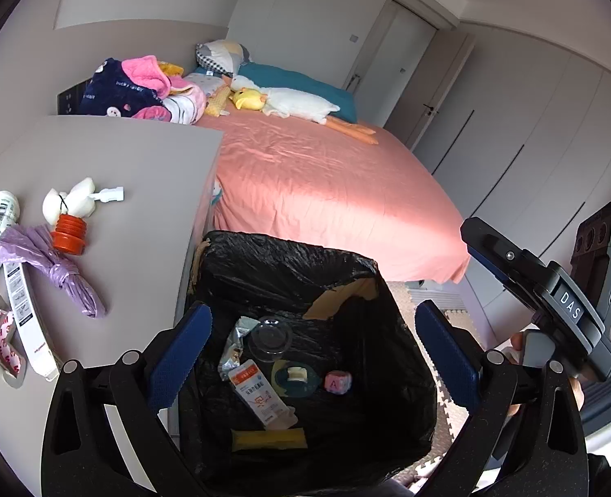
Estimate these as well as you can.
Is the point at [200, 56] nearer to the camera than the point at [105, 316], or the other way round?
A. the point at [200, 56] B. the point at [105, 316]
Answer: B
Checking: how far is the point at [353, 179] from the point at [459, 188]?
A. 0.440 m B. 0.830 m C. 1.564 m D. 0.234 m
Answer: C
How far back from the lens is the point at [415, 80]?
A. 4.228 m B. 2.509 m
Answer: B
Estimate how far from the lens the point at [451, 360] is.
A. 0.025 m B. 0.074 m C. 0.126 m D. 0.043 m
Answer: B
